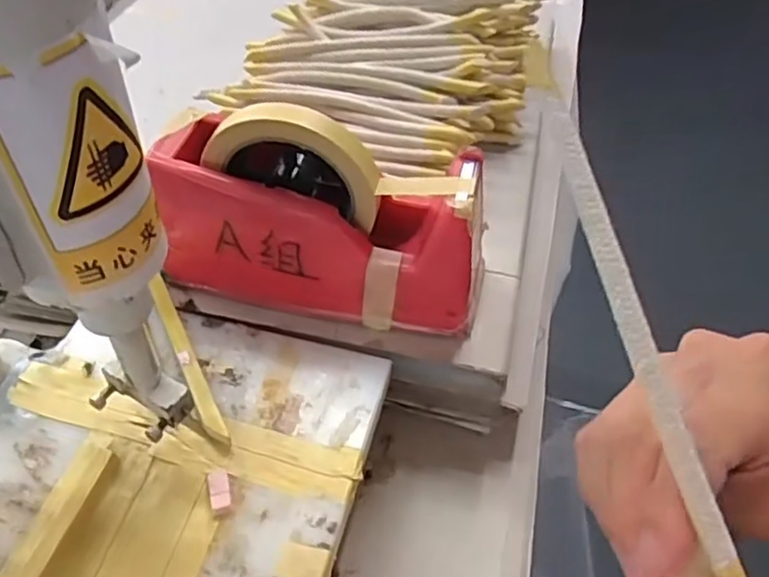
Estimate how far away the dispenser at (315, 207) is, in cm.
38.9
